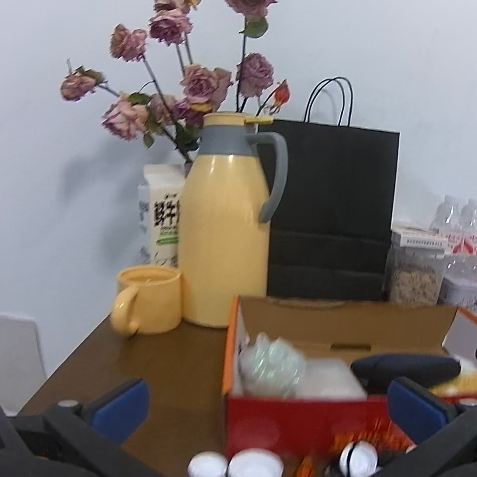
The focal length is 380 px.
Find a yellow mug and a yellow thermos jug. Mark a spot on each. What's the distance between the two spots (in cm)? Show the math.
Yellow mug: at (148, 305), depth ≈ 50.2 cm
Yellow thermos jug: at (228, 207), depth ≈ 50.8 cm
Difference across the image ≈ 17.5 cm
Depth difference = 50.8 - 50.2 = 0.6 cm
Straight-line distance = √(difference across the image² + depth difference²) = √(17.5² + 0.6²) = 17.5 cm
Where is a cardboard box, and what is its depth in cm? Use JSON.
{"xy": [338, 330], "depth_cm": 50.6}
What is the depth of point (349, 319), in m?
0.501
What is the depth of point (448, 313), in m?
0.507
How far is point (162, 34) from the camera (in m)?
0.437
